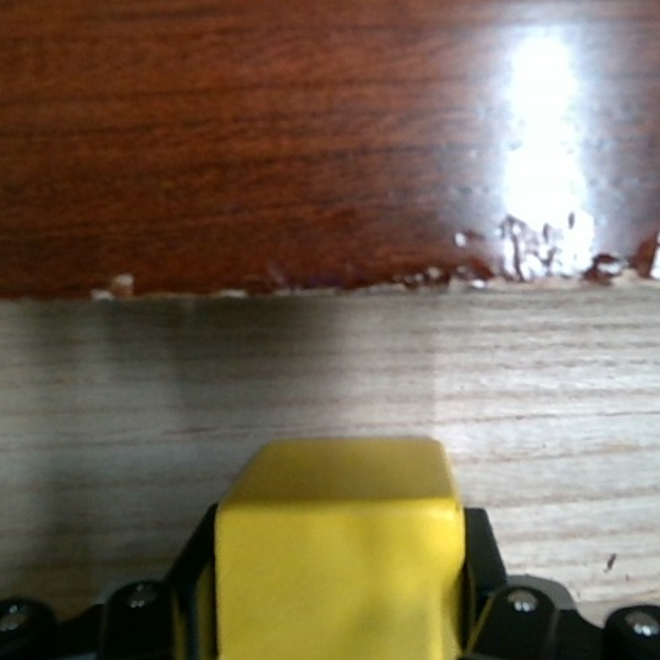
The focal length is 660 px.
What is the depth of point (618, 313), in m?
0.184
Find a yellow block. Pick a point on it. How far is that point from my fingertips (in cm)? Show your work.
Where the fingertips would meet: at (352, 544), depth ≈ 16.4 cm
Yellow block: at (341, 544), depth ≈ 12.9 cm
Forward = object depth - fingertip depth = 12.9 - 16.4 = -3.5 cm
Right of the fingertips ≈ 0.0 cm
Down from the fingertips ≈ -1.2 cm
Straight-line distance = √(forward² + right² + down²) = √((-3.5)² + 0.0² + (-1.2)²) = 3.7 cm
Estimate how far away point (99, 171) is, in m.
0.088
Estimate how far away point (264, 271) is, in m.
0.090
